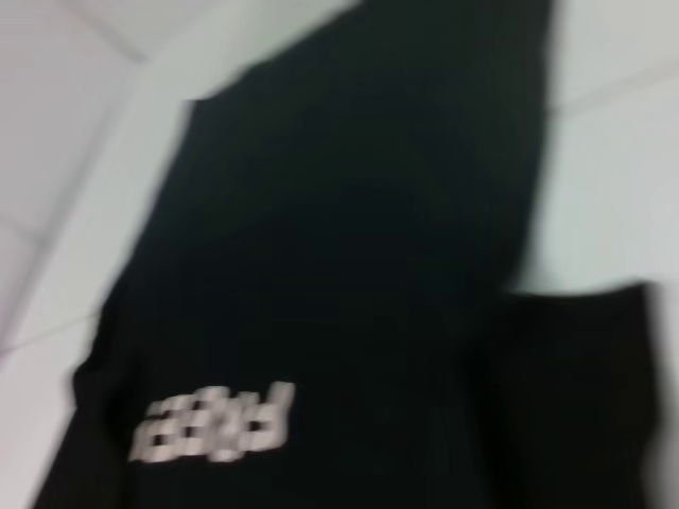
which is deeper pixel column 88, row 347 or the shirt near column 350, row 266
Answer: pixel column 88, row 347
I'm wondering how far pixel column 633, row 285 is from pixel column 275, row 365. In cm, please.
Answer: 25.6
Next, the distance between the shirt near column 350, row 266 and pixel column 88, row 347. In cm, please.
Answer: 37.3
